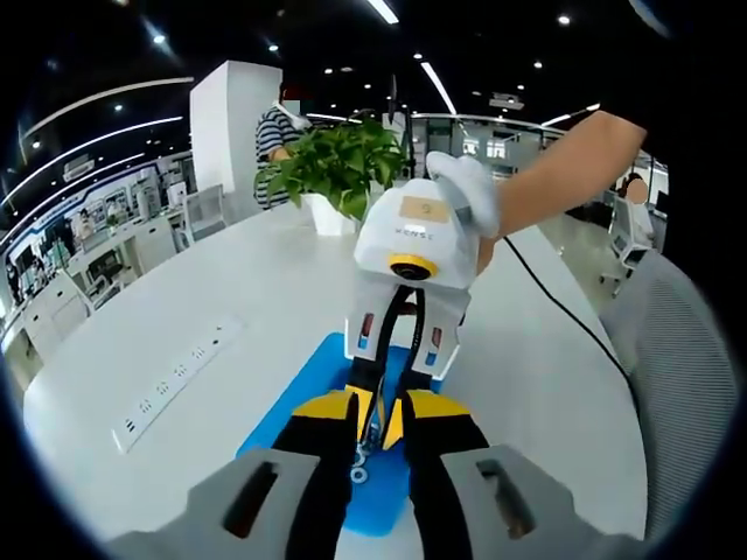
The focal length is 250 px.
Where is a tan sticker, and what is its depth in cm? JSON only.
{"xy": [418, 209], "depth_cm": 12.0}
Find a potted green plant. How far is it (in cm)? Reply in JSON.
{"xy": [335, 162], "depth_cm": 51.5}
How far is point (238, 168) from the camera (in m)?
2.405
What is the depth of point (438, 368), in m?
0.159
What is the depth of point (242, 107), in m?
2.141
